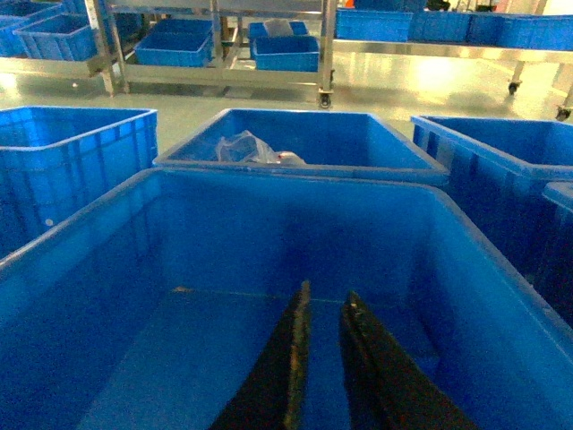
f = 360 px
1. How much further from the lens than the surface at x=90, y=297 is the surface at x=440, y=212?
0.05 m
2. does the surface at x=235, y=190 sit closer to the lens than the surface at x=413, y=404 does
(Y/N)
N
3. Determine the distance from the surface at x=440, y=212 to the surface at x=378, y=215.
0.07 m
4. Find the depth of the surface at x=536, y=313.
0.20 m
